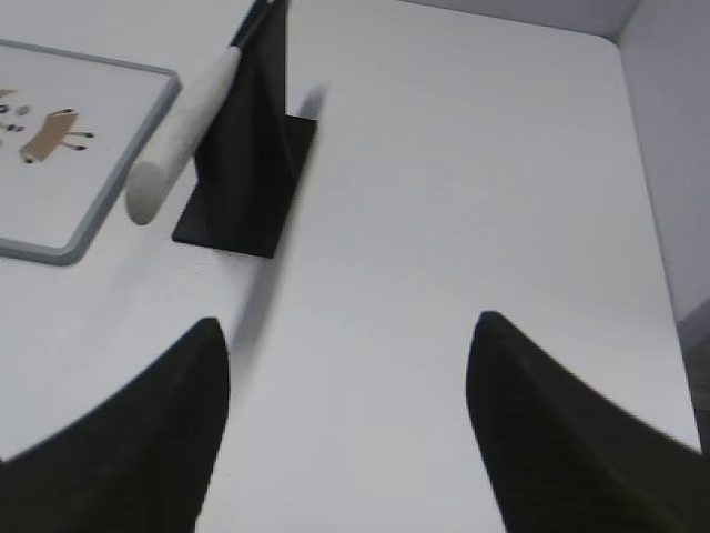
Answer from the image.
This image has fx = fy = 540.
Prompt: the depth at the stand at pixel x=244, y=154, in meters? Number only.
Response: 0.375

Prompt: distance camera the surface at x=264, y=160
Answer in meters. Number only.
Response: 0.423

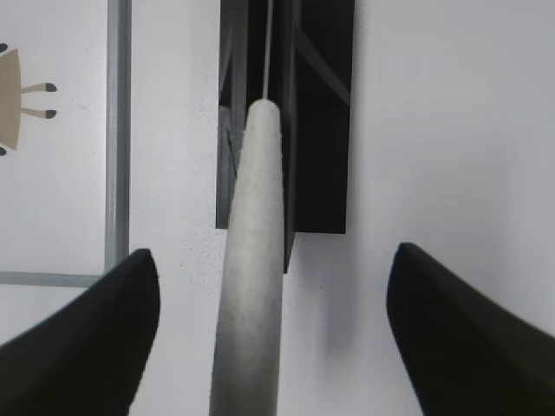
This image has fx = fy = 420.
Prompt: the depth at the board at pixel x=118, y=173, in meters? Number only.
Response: 0.259

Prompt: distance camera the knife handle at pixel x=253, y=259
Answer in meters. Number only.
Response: 0.119

